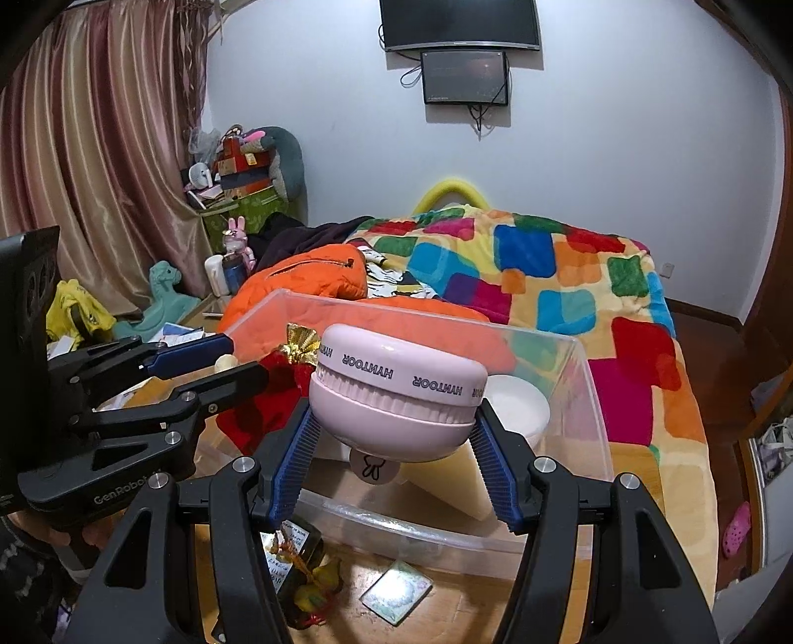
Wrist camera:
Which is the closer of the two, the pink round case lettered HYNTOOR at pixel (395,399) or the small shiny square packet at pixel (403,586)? pink round case lettered HYNTOOR
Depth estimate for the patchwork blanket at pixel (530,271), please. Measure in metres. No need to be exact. 0.61
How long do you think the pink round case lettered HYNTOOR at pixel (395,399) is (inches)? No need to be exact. 2
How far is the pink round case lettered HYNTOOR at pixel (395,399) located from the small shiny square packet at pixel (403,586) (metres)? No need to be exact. 0.12
